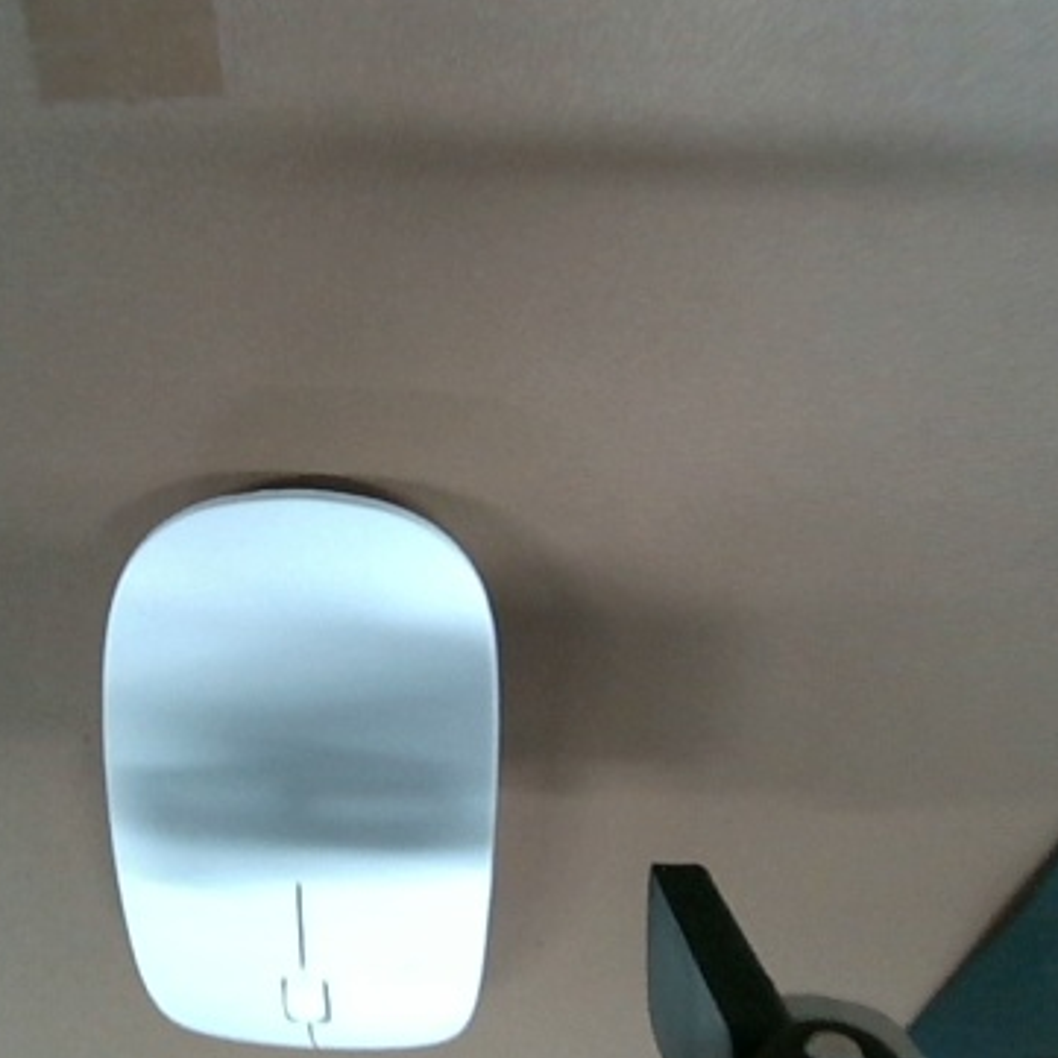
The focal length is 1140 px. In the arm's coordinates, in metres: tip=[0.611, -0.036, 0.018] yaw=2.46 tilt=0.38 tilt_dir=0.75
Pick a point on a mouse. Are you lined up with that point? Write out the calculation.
Mouse: pixel (300, 666)
Spot straight below the gripper: (325, 838)
Gap right in the image: about -0.003 m
Gap up in the image: about 0.029 m
Image right, in the arm's axes = (cos(yaw), sin(yaw)) = (cos(2.46), sin(2.46)) = (-0.777, 0.630)
Image up, in the arm's axes = (-sin(yaw), cos(yaw)) = (-0.630, -0.777)
Move = gap right * image right + gap up * image up = -0.003 * (-0.777, 0.630) + 0.029 * (-0.630, -0.777) = (-0.016, -0.024) m
Target = tip + move = (0.611, -0.036) + (-0.016, -0.024) = (0.595, -0.060) m
Length of the move = sqrt((-0.016)^2 + (-0.024)^2) = 0.029 m
Lined up (within 0.02 m)? 0.029 >= 0.02, so no
